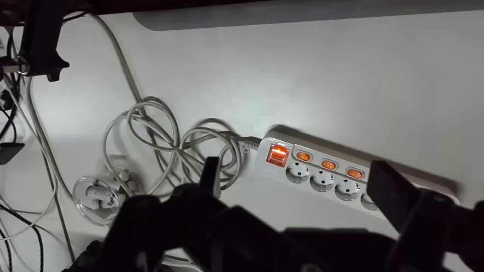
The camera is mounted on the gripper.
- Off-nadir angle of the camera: 25 degrees
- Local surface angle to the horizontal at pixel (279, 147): 2 degrees
